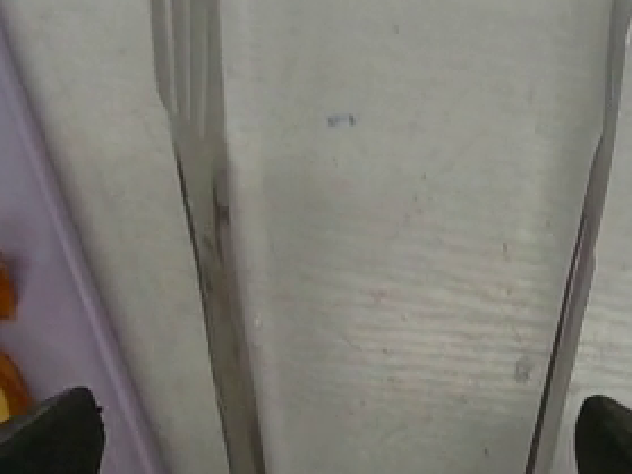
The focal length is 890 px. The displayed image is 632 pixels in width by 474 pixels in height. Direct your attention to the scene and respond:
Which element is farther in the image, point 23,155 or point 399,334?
point 23,155

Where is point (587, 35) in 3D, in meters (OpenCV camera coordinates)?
(0.068, -0.050, 0.222)

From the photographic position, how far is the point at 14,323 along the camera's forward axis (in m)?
0.233

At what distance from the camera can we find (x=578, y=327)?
20.8 cm

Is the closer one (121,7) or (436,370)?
(436,370)

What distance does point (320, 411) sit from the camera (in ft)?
0.708

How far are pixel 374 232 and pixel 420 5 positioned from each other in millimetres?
60

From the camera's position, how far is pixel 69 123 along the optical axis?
0.801 ft

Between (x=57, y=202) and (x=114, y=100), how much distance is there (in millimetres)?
31

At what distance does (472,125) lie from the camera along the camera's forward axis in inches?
8.77

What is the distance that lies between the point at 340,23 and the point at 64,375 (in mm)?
114

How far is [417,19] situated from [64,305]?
0.116 meters

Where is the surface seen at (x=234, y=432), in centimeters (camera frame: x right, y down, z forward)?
(-2.0, 4.8, 21.9)

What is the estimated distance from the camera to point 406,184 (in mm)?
223

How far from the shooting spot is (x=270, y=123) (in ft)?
0.765

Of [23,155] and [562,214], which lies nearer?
[562,214]

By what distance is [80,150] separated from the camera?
0.794ft

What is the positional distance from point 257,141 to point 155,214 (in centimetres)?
3.2

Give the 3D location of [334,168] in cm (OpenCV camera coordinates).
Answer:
(0.5, -1.7, 22.8)

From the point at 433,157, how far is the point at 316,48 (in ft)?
0.140

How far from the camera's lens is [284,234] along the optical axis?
0.227 meters
